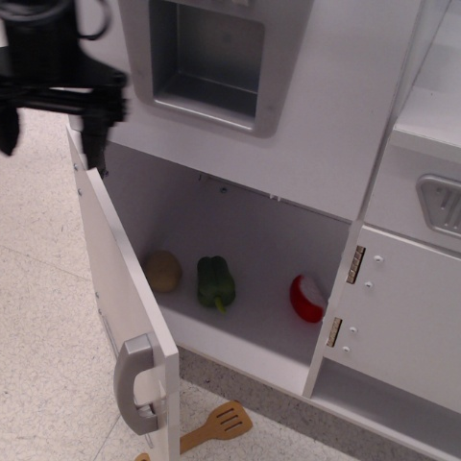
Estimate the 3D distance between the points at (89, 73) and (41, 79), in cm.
2.8
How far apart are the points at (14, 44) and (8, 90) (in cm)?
4.3
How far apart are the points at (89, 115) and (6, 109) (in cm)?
6.2
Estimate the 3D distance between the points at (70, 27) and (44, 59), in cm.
3.0
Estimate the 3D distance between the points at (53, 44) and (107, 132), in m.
0.063
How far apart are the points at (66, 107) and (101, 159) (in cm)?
4.1
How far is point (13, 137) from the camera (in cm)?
39.0
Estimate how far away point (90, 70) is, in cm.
34.1
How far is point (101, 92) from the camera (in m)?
0.346
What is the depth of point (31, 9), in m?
0.298
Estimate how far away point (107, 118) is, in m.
0.350
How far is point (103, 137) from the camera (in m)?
0.357
